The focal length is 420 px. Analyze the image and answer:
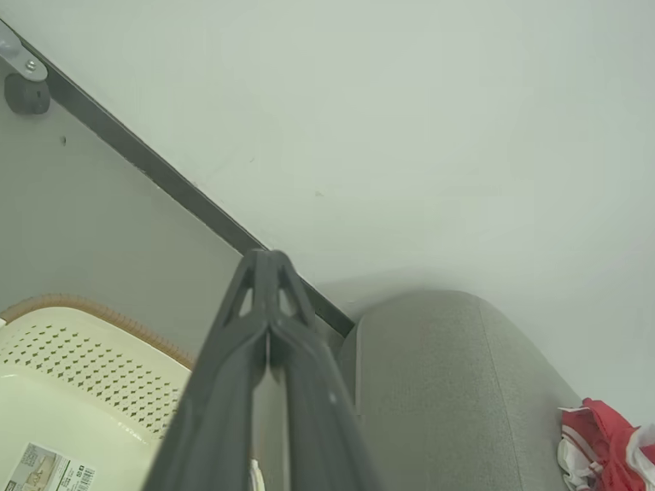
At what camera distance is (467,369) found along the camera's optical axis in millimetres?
617

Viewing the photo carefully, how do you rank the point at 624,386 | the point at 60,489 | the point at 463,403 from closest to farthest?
the point at 60,489 → the point at 463,403 → the point at 624,386

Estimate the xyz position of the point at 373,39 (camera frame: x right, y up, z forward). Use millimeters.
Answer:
(60, 263, 534)

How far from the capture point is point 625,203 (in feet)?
2.173

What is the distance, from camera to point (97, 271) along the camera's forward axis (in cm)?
53.3

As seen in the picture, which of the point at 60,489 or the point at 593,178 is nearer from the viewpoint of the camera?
the point at 60,489

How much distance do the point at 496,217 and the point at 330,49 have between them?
373 mm

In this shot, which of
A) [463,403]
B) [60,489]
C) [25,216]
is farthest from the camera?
[463,403]

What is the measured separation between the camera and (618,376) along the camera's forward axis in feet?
3.034

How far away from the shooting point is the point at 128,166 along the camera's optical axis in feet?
2.169

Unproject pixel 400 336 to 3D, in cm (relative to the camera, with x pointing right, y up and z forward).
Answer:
(12.4, -15.6, 72.0)

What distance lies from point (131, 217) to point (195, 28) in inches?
11.77

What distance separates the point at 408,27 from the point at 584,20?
0.198 metres

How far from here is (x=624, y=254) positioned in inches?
28.46

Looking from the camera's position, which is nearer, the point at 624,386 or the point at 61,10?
the point at 61,10

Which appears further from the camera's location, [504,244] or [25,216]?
[504,244]

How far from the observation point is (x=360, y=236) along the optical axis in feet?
2.447

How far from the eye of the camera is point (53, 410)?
0.417 metres

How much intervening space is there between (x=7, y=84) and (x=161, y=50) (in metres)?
0.233

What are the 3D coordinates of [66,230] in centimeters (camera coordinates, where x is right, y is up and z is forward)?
(-36.1, 2.0, 51.9)

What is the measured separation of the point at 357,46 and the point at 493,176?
281 mm

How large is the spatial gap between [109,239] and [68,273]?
89mm

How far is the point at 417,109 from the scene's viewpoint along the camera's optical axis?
59.1 cm
